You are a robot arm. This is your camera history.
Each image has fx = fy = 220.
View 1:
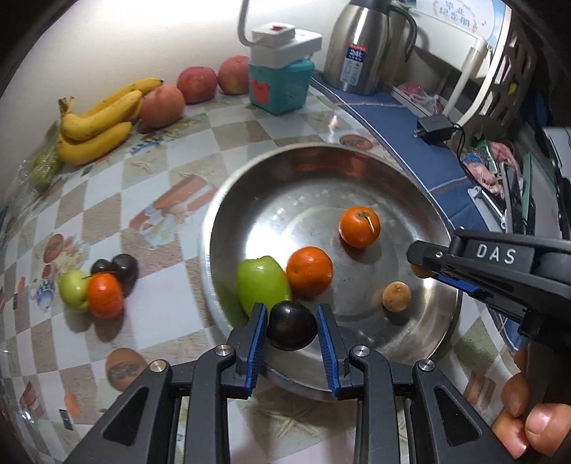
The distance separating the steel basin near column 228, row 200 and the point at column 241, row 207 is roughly 1.4 centimetres.
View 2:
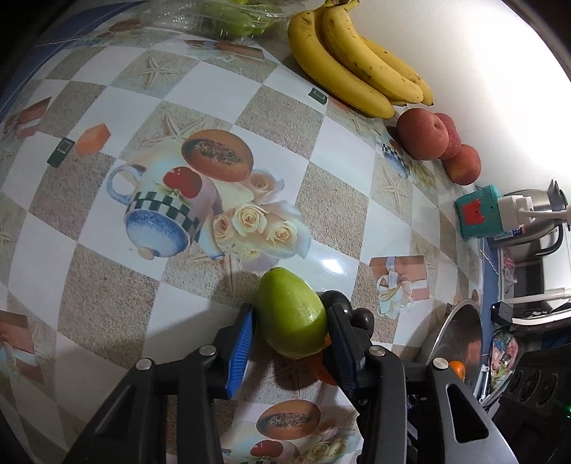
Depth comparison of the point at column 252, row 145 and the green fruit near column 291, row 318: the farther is the point at column 252, row 145.
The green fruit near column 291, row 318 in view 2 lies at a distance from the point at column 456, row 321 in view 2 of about 27.5 centimetres.
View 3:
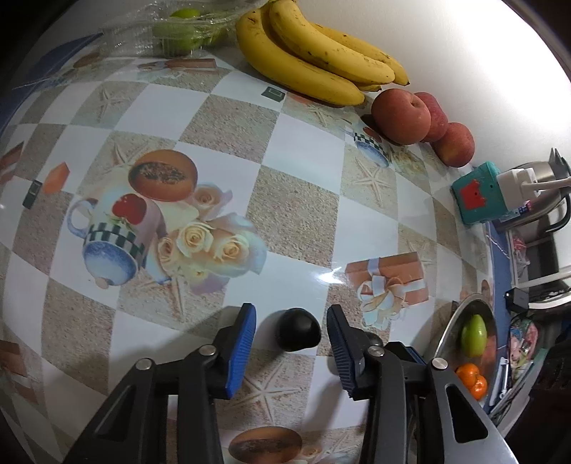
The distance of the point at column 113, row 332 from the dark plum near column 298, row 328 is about 11.3 centimetres.
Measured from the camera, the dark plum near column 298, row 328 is 11.5 centimetres away.
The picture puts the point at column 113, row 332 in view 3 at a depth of 9.3 centimetres.
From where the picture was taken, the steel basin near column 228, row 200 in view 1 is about 17.3 centimetres away.
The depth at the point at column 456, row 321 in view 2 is 23.1 centimetres.
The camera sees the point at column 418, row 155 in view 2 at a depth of 23.0 centimetres.
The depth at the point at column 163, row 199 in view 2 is 11.7 centimetres.
